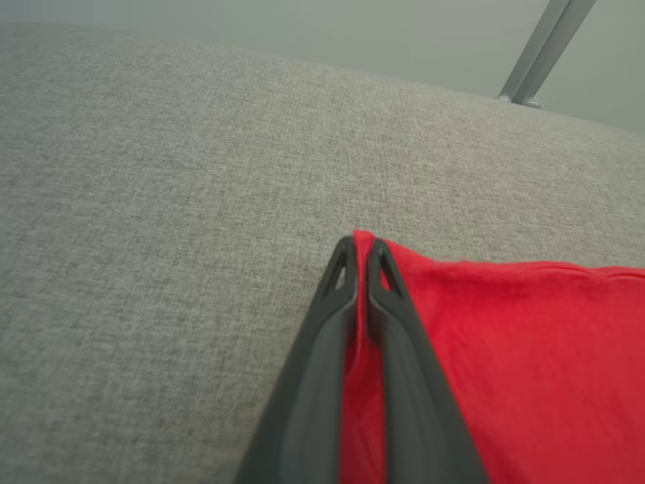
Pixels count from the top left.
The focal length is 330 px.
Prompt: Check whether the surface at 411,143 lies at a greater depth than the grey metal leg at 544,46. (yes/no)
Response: No.

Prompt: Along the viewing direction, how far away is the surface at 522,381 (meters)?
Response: The surface at 522,381 sits about 0.103 meters away.

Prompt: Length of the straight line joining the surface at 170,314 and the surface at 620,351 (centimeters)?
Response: That's roughly 15.9 centimeters.

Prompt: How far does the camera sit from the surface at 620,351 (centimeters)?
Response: Roughly 11.3 centimeters.

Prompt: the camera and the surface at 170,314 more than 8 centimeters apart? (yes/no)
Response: Yes.

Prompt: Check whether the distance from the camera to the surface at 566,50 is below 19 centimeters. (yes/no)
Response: No.

